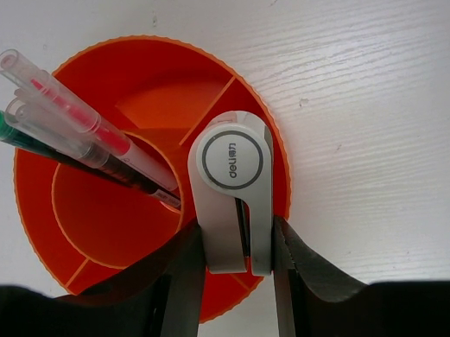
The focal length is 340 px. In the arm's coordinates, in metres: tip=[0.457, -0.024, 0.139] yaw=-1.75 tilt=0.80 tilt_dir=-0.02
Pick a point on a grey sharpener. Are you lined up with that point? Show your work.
Grey sharpener: at (231, 164)
Where the gripper would land if lowered straight down: (240, 223)
Gap right in the picture ≈ 0.005 m (as if seen from straight overhead; perspective puts the point's pixel left of the landing spot)
Gap up in the picture ≈ 0.027 m
Picture right, in the arm's axes = (cos(yaw), sin(yaw)) = (cos(-1.75), sin(-1.75)) = (-0.178, -0.984)
Picture up, in the arm's axes = (-sin(yaw), cos(yaw)) = (0.984, -0.178)
Move = gap right × picture right + gap up × picture up = 0.005 × (-0.178, -0.984) + 0.027 × (0.984, -0.178) = (0.026, -0.010) m
Target = tip + move = (0.457, -0.024) + (0.026, -0.010) = (0.483, -0.034) m
Distance to move = √(0.026² + (-0.010)²) = 0.028 m
Lined up (within 0.02 m)? 0.028 ≥ 0.02, so no
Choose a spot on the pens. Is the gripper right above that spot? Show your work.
Pens: at (69, 130)
Where the gripper would land if lowered straight down: (240, 223)
Gap right in the picture ≈ -0.050 m
Gap up in the picture ≈ 0.040 m
Picture right, in the arm's axes = (cos(yaw), sin(yaw)) = (cos(-1.75), sin(-1.75)) = (-0.178, -0.984)
Picture up, in the arm's axes = (-sin(yaw), cos(yaw)) = (0.984, -0.178)
Move = gap right × picture right + gap up × picture up = -0.050 × (-0.178, -0.984) + 0.040 × (0.984, -0.178) = (0.048, 0.042) m
Target = tip + move = (0.457, -0.024) + (0.048, 0.042) = (0.505, 0.018) m
Distance to move = √(0.048² + 0.042²) = 0.064 m
Lined up (within 0.02 m)? 0.064 ≥ 0.02, so no
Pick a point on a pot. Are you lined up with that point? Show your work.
Pot: at (104, 52)
Where the gripper would land if lowered straight down: (240, 223)
Gap right in the picture ≈ -0.069 m
Gap up in the picture ≈ 0.081 m
Picture right, in the arm's axes = (cos(yaw), sin(yaw)) = (cos(-1.75), sin(-1.75)) = (-0.178, -0.984)
Picture up, in the arm's axes = (-sin(yaw), cos(yaw)) = (0.984, -0.178)
Move = gap right × picture right + gap up × picture up = -0.069 × (-0.178, -0.984) + 0.081 × (0.984, -0.178) = (0.092, 0.053) m
Target = tip + move = (0.457, -0.024) + (0.092, 0.053) = (0.549, 0.029) m
Distance to move = √(0.092² + 0.053²) = 0.106 m
Lined up (within 0.02 m)? 0.106 ≥ 0.02, so no
